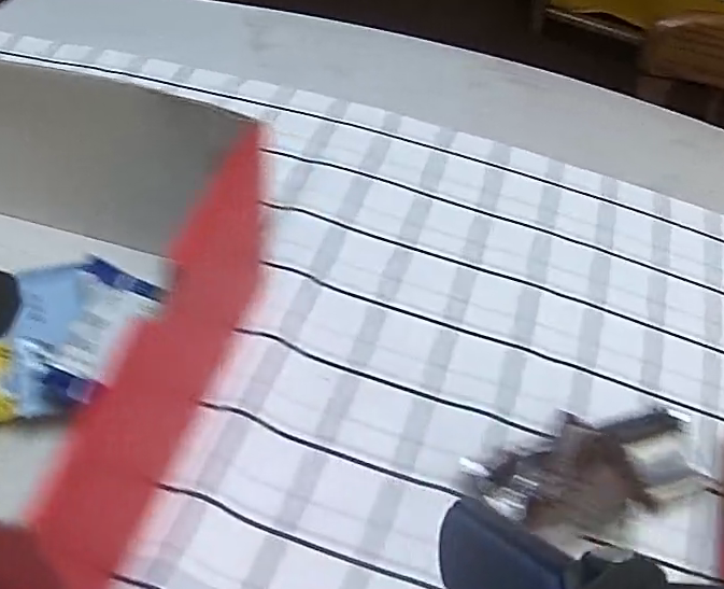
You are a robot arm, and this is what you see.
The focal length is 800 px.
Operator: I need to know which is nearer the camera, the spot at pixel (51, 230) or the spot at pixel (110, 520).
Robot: The spot at pixel (110, 520) is closest.
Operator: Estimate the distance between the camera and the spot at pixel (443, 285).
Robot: The spot at pixel (443, 285) sits about 44.0 cm away.
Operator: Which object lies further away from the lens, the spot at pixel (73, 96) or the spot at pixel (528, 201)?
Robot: The spot at pixel (528, 201) is the farther one.
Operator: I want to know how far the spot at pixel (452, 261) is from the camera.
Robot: That's 45.2 cm.
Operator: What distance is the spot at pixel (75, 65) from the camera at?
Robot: Maybe 55.0 cm.
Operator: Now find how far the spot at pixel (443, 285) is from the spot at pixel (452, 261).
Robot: About 2.0 cm, straight-line.
